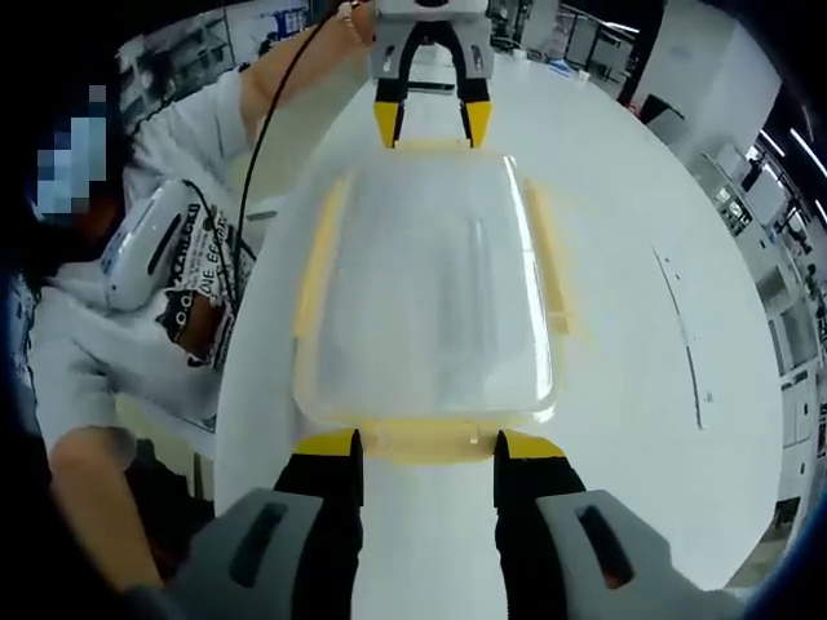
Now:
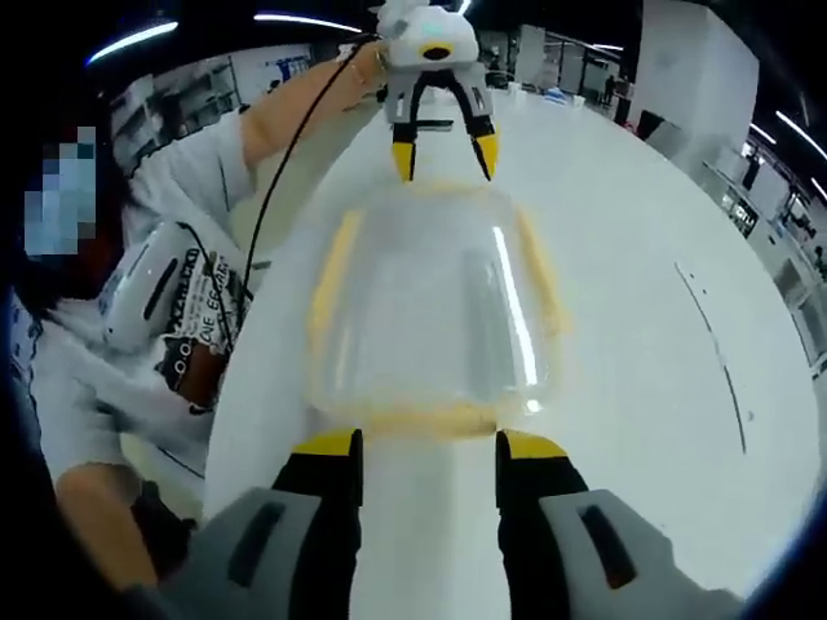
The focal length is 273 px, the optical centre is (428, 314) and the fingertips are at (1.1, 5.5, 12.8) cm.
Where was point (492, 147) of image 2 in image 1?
[483, 116]
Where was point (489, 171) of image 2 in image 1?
[475, 140]
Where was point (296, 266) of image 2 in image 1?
[287, 235]
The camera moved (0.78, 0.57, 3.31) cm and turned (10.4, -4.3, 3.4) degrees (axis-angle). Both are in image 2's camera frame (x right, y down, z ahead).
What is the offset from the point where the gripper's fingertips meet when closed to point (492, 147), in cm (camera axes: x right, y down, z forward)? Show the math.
In image 1: (483, 116)
Lens distortion: too large to triangulate
Depth ≈ 22.5 cm
Right of the camera ≈ 6.3 cm
Down from the camera ≈ -16.3 cm
From the fingertips = (right, down, depth) - fingertips = (6.3, -16.3, 22.5) - (1.1, 5.5, 12.8) = (5.2, -21.8, 9.7) cm
Would closing now pinch that exact spot? no
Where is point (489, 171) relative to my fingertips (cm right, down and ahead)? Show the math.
In image 1: (475, 140)
Lens distortion: too large to triangulate
Depth ≈ 24.0 cm
Right of the camera ≈ 6.0 cm
Down from the camera ≈ -14.3 cm
From the fingertips = (right, down, depth) - fingertips = (6.0, -14.3, 24.0) - (1.1, 5.5, 12.8) = (4.9, -19.8, 11.2) cm
Would closing now pinch that exact spot? no
